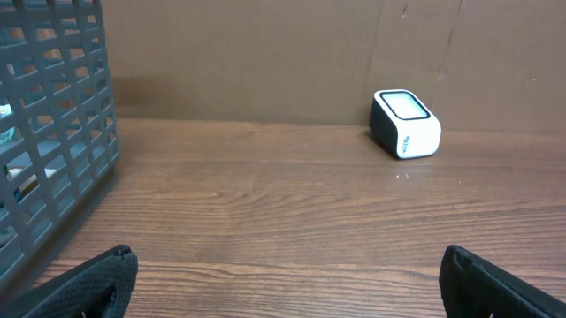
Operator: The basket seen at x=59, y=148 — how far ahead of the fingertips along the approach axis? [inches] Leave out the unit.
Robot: 7.4
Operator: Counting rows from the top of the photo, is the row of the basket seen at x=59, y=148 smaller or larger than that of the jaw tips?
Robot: Smaller
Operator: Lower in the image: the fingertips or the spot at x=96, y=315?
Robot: The spot at x=96, y=315
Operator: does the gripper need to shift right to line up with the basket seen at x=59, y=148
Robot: No
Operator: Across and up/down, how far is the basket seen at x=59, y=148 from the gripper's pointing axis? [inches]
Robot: left 8.8; down 1.7
